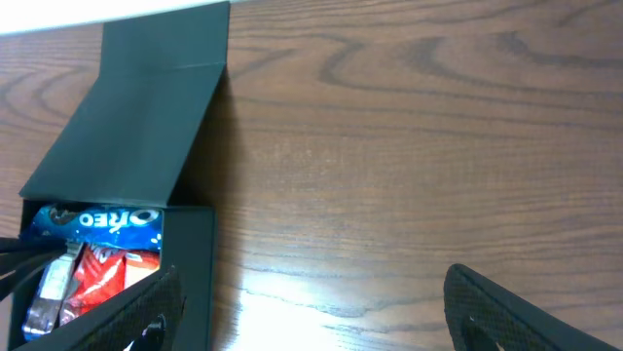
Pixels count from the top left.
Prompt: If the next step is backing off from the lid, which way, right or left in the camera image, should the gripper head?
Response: right

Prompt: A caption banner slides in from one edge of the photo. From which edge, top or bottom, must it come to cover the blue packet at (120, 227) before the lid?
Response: bottom

